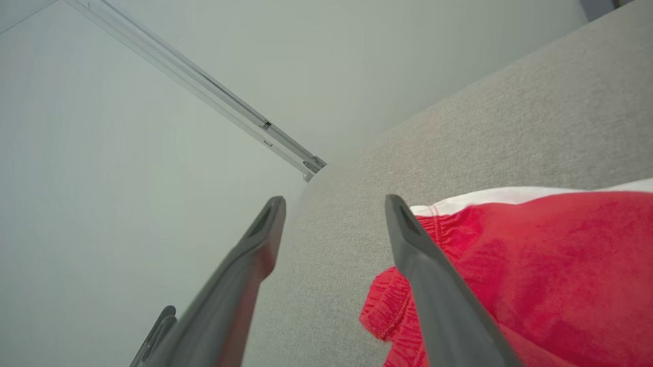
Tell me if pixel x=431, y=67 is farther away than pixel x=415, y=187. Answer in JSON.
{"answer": true}
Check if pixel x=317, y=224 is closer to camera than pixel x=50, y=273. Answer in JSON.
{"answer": true}
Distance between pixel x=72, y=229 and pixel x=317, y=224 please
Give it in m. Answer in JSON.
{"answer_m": 0.770}
